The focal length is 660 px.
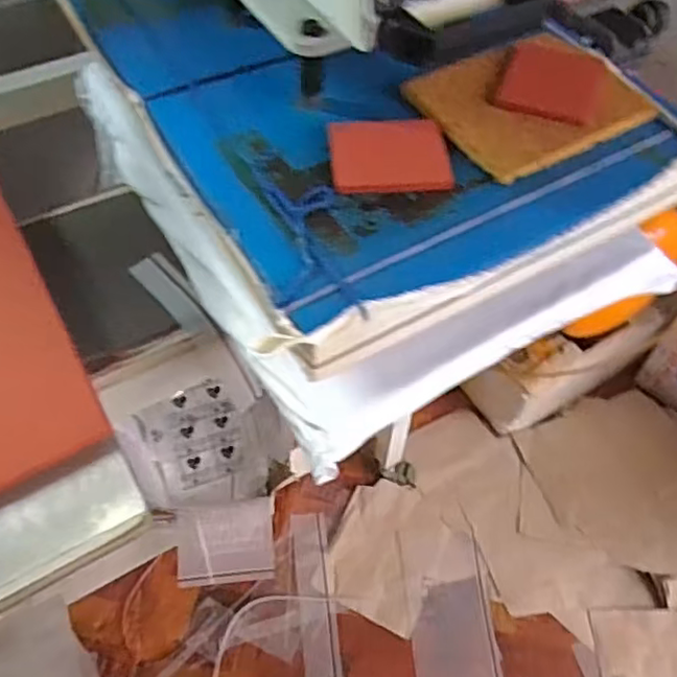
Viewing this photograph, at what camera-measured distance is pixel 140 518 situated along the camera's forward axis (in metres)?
0.504

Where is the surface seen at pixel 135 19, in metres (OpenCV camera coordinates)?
(-0.204, -0.320, 0.659)

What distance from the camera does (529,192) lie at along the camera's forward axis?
51.4cm

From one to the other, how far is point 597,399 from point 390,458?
2.024 feet

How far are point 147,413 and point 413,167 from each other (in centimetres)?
81.5

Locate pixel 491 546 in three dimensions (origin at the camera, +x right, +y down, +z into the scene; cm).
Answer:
(32.2, 43.9, 138.6)

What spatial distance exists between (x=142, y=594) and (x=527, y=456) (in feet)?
2.878

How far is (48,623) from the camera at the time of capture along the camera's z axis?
3.037 feet

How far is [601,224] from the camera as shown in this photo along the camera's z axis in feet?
1.702

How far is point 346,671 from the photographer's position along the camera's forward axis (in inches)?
49.62

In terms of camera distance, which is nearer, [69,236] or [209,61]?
[209,61]

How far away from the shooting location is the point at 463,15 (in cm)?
47.1

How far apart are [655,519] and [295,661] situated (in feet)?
2.585

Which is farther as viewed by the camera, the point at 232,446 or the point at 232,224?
the point at 232,446

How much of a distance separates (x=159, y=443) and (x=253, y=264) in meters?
0.791

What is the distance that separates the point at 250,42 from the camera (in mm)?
641

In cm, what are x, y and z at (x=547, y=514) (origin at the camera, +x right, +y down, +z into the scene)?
(44.5, 37.4, 139.9)

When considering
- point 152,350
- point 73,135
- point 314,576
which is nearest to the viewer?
point 152,350

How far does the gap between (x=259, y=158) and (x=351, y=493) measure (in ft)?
3.485

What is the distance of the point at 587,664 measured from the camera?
4.183ft

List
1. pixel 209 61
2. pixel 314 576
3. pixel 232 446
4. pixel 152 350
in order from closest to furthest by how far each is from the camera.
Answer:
pixel 209 61 < pixel 152 350 < pixel 232 446 < pixel 314 576

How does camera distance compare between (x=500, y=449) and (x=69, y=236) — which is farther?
(x=500, y=449)

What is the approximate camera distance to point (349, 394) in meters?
0.558
